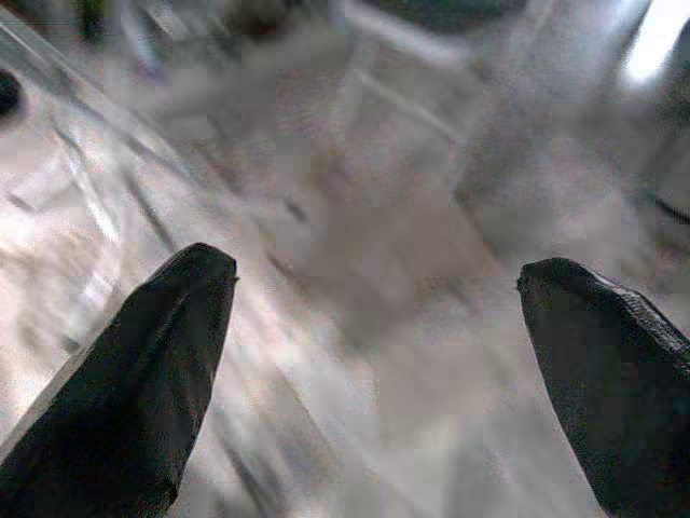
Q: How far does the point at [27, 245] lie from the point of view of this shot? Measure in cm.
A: ~107.5 cm
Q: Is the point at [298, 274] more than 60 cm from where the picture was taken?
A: Yes
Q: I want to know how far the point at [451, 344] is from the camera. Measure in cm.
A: ~89.3 cm
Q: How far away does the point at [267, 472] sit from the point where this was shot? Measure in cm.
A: ~78.3 cm
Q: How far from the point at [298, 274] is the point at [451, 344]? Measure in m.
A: ~0.372 m
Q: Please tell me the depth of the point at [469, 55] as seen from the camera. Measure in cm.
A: ~90.3 cm
